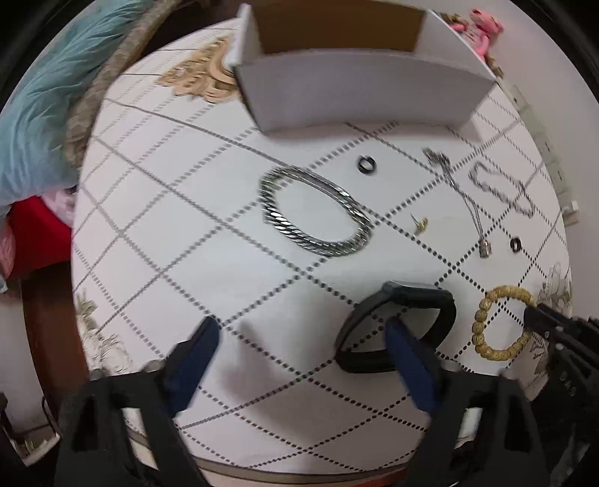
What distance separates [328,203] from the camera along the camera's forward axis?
150mm

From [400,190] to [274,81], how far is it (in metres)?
0.11

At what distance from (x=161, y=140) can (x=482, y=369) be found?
0.34m

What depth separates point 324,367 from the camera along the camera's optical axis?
13.6cm

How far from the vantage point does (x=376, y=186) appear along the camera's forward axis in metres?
0.15

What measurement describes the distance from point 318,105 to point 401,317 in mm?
155

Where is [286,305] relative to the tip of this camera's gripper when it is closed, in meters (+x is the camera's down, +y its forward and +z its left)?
(-0.003, 0.013, 0.009)

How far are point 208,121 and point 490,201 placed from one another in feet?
0.83

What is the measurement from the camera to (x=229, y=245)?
151 mm

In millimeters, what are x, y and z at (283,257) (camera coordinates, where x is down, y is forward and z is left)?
(1, 147, 11)

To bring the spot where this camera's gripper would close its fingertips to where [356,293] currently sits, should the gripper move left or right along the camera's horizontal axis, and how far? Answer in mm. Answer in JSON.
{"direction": "right", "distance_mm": 35}

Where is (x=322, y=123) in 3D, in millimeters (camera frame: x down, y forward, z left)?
(-102, 158, -17)

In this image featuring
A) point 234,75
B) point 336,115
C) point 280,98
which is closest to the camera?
point 234,75

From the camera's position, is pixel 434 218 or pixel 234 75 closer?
pixel 234 75

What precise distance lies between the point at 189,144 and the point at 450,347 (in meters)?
0.26

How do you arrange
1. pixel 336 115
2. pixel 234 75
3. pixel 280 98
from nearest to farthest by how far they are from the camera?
pixel 234 75 < pixel 280 98 < pixel 336 115

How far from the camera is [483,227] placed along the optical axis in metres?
0.14

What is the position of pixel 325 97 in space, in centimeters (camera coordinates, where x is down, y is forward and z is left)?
(-10.6, 12.9, -1.7)

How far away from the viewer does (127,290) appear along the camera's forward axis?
0.501ft

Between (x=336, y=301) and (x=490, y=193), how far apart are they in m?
0.16

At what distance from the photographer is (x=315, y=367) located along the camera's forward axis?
137 millimetres

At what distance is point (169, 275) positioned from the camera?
0.496ft

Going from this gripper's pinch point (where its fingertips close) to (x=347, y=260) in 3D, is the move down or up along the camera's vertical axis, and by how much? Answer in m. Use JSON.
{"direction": "up", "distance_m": 0.031}

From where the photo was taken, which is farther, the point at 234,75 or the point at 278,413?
the point at 278,413

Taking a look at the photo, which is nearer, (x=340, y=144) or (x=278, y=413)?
(x=278, y=413)

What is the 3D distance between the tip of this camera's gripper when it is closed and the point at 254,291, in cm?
3.5

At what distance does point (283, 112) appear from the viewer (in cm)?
14.2
